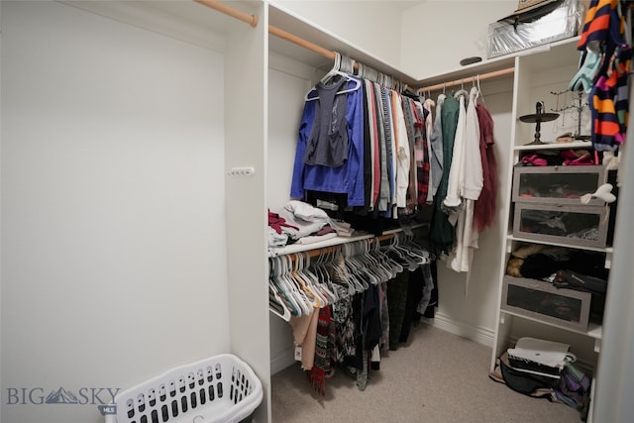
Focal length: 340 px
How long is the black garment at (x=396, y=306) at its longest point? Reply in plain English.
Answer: It comes to about 52 centimetres.
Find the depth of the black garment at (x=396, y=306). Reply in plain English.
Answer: The black garment at (x=396, y=306) sits about 226 centimetres away.
